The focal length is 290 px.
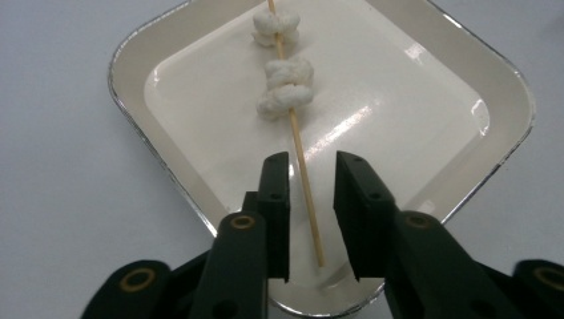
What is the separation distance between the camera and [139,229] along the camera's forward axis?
0.119 m

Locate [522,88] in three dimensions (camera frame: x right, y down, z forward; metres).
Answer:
(0.110, -0.033, 0.131)

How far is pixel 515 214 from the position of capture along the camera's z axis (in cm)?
12.8

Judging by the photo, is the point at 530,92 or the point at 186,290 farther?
the point at 530,92

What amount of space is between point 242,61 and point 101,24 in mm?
82

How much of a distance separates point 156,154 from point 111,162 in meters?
0.035

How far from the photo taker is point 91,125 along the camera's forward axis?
135mm

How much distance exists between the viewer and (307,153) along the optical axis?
132 mm

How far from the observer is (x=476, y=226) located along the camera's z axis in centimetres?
12.6

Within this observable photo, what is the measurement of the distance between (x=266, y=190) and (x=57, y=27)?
162 mm

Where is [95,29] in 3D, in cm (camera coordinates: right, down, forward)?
(-10.2, -7.1, 15.5)

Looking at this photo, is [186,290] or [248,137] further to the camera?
[248,137]

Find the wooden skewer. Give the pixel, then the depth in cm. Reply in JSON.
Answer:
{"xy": [303, 180], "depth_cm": 12.3}

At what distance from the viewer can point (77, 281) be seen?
4.40 inches

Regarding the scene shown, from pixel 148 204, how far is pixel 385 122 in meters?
0.114

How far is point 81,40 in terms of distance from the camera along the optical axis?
15.3 centimetres

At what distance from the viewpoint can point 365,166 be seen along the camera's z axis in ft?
0.288

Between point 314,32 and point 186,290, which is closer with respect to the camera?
point 186,290
